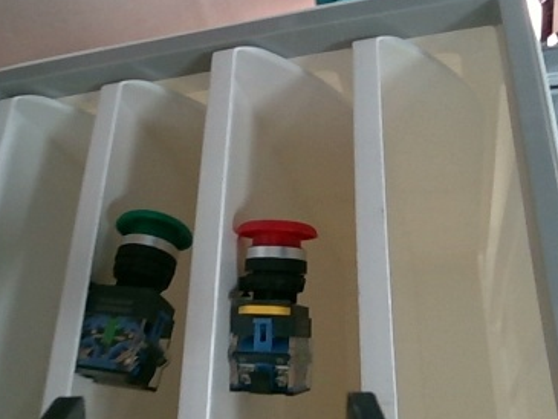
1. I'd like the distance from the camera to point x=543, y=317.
207 mm
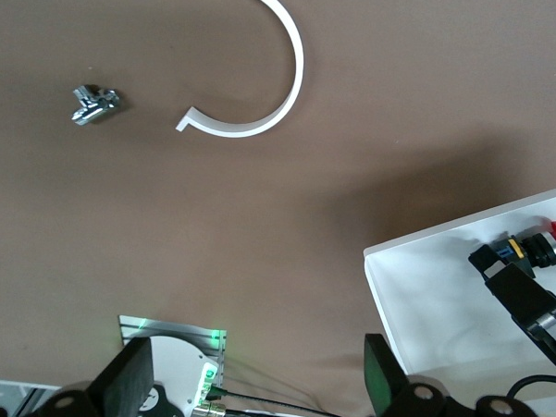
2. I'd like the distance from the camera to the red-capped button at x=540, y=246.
346 mm
